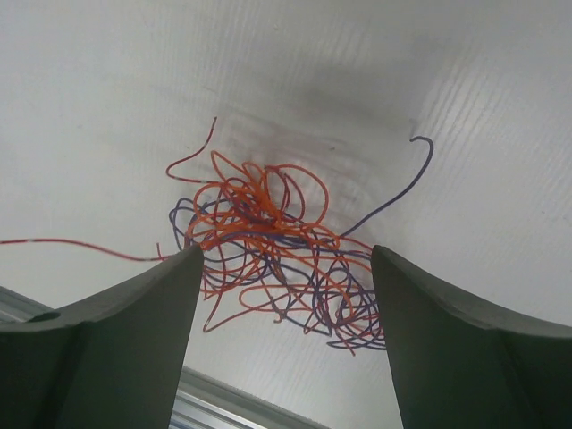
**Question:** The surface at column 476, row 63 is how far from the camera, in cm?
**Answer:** 19.2 centimeters.

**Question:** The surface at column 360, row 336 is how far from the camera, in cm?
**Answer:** 28.6 centimeters.

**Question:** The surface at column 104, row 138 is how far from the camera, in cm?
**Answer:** 25.6 centimeters.

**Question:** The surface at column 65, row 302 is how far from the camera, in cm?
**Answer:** 34.4 centimeters.

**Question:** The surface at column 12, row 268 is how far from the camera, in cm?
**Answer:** 33.9 centimeters.

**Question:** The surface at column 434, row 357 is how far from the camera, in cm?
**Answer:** 8.8 centimeters.

